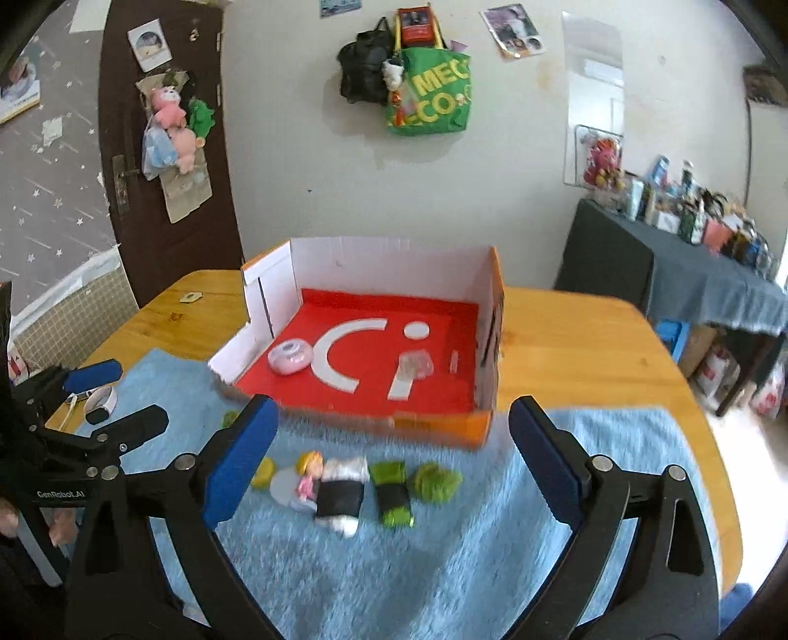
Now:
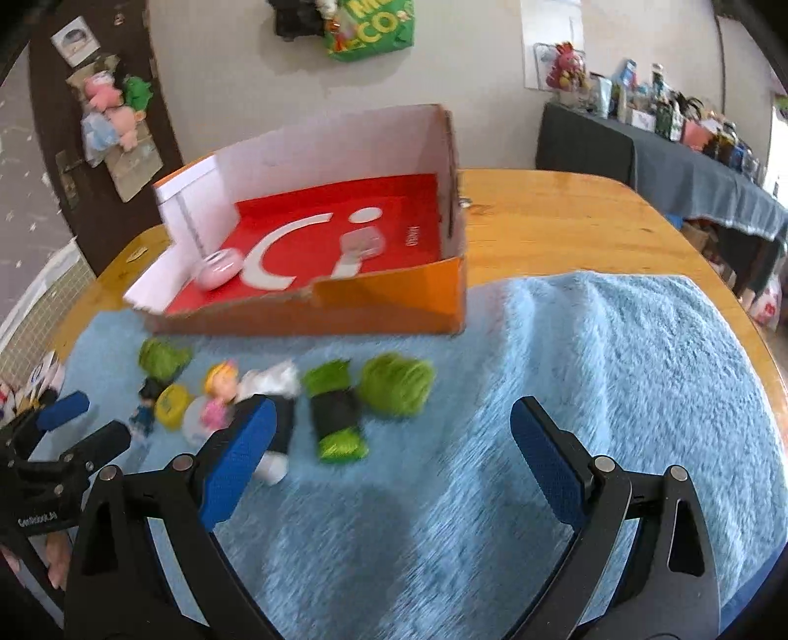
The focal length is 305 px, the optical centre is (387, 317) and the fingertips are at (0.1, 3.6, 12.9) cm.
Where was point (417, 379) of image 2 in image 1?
[449, 482]
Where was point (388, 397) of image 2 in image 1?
[431, 492]
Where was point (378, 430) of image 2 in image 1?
[420, 509]
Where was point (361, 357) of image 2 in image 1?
[412, 460]
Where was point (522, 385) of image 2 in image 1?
[515, 492]
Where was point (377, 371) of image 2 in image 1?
[425, 476]
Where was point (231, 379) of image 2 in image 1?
[319, 465]
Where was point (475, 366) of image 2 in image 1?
[487, 477]
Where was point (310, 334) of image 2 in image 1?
[372, 434]
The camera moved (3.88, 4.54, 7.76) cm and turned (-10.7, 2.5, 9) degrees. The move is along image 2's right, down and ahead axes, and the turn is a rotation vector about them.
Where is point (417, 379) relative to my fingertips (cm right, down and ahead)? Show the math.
In image 1: (449, 482)
Lens distortion: too large to triangulate
Depth by eye ≈ 14.2 cm
Right of the camera = (x - centre x) × depth / focal length = (417 - 387) × 14.2 / 305 = 1.4 cm
Down from the camera = (y - centre y) × depth / focal length = (379 - 317) × 14.2 / 305 = 2.9 cm
Offset = (right, down, depth) - fingertips = (1.4, 2.9, 14.2) - (0.1, 3.6, 12.9) = (1.3, -0.7, 1.3) cm
Between the fingers? maybe
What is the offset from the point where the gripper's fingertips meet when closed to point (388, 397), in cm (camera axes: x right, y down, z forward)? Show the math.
In image 1: (431, 492)
Lens distortion: too large to triangulate
Depth by eye ≈ 14.0 cm
Right of the camera = (x - centre x) × depth / focal length = (388 - 387) × 14.0 / 305 = 0.0 cm
Down from the camera = (y - centre y) × depth / focal length = (397 - 317) × 14.0 / 305 = 3.7 cm
Offset = (right, down, depth) - fingertips = (0.0, 3.7, 14.0) - (0.1, 3.6, 12.9) = (-0.1, 0.1, 1.1) cm
Between the fingers? maybe
